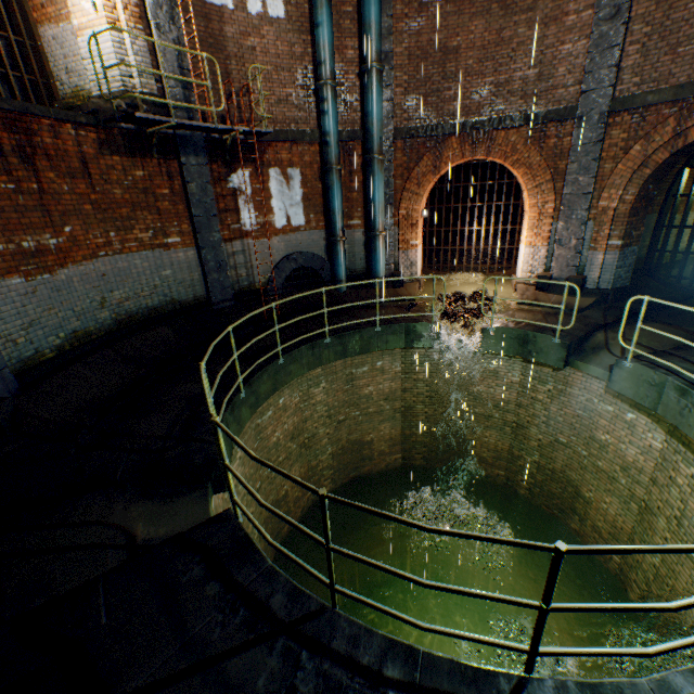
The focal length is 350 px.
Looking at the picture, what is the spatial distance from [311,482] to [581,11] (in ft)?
44.7

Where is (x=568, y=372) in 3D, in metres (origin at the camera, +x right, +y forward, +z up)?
(5.09, 7.96, -0.58)

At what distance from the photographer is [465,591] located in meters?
2.21

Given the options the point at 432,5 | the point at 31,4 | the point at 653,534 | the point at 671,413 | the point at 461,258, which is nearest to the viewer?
the point at 671,413

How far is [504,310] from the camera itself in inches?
384

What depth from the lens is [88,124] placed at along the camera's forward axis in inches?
262

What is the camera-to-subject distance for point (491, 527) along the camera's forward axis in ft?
36.6

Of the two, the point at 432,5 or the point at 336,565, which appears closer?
the point at 432,5

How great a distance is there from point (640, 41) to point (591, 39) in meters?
0.99

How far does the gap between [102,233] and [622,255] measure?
12692 millimetres

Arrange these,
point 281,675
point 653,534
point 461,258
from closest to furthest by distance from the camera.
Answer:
point 281,675 < point 653,534 < point 461,258

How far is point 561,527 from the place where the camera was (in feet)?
30.1

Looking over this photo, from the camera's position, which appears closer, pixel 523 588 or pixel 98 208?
pixel 98 208

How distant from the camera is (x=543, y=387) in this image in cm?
853

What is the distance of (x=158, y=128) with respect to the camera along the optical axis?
7.37 meters

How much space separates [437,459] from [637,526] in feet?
16.4

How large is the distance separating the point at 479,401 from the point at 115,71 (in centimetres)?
1147

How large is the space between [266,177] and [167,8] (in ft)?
12.4

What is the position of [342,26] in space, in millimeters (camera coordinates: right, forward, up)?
(-131, 9328, 8614)

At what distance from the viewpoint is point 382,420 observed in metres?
10.5

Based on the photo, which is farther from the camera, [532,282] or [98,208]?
[532,282]

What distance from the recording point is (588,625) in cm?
877

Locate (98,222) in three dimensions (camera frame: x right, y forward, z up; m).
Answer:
(-5.08, 7.08, 2.53)
